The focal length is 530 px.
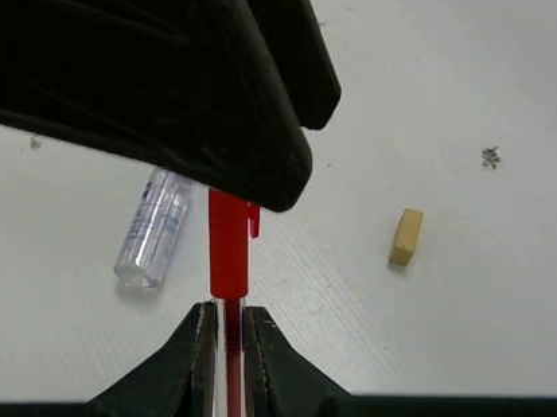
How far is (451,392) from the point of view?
1.059ft

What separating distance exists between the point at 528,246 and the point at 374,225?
0.346ft

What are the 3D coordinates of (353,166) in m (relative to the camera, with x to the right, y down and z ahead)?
(0.056, -0.032, 0.413)

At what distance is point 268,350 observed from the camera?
0.104m

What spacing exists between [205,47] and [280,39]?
0.047 m

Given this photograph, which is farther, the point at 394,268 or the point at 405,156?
the point at 405,156

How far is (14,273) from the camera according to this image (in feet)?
1.146

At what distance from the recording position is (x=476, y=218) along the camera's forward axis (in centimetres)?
39.2

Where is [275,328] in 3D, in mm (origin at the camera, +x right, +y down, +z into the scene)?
(-1, 28, 121)

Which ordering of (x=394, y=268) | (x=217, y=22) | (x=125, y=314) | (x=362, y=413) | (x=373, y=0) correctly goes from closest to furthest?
(x=362, y=413)
(x=217, y=22)
(x=125, y=314)
(x=394, y=268)
(x=373, y=0)

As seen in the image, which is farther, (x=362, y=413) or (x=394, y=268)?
(x=394, y=268)

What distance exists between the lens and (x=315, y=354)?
33.0 cm

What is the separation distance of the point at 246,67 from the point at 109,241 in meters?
0.303

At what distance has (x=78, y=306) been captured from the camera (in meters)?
0.339

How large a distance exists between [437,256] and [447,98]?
149 mm

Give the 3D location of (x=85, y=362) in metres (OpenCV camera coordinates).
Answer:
(-0.121, 0.097, 0.319)

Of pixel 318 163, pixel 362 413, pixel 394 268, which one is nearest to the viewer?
pixel 362 413

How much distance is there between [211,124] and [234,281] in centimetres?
5.4

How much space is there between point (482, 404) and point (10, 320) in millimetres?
358

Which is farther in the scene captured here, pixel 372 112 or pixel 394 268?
pixel 372 112

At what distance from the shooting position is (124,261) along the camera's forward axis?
331 millimetres

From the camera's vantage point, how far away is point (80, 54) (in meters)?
0.089

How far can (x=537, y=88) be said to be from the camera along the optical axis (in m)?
0.466
